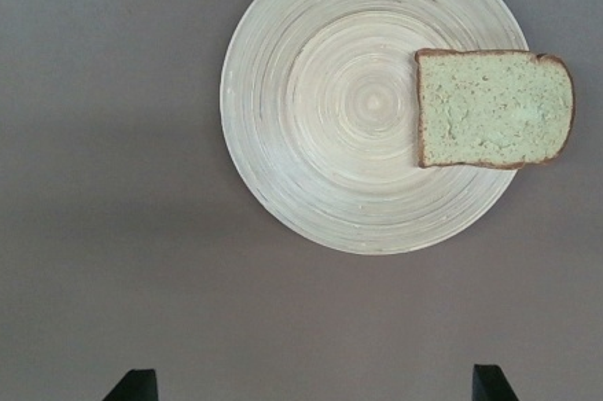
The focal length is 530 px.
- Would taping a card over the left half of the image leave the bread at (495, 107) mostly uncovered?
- Yes.
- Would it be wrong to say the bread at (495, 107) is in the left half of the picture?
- Yes.
